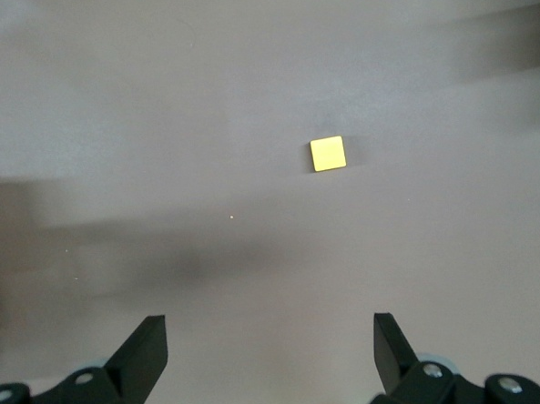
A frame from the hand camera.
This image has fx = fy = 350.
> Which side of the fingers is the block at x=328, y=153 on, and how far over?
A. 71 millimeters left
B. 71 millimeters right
B
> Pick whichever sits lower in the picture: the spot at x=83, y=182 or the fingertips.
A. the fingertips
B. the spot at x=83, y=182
A
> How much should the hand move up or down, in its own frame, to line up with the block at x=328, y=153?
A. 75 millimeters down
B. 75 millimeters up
B
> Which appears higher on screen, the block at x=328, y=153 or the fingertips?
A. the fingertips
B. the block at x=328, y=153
B
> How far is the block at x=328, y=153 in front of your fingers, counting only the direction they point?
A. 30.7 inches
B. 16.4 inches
B
